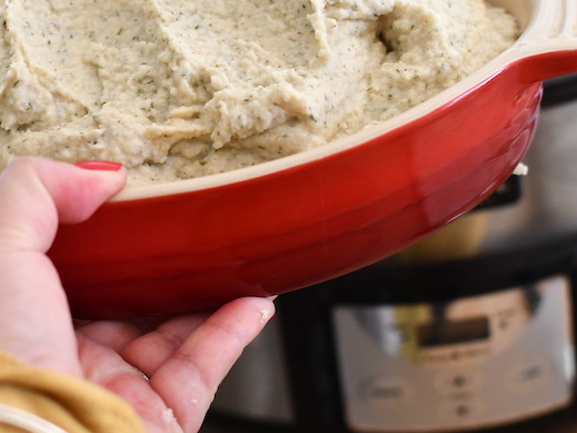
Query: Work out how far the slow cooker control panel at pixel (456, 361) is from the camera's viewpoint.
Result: About 73.1 cm
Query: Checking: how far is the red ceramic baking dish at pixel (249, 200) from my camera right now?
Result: About 52.8 cm
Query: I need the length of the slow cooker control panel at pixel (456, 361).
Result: About 10.3 cm
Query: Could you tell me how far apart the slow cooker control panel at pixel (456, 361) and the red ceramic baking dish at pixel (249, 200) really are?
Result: About 24.1 cm
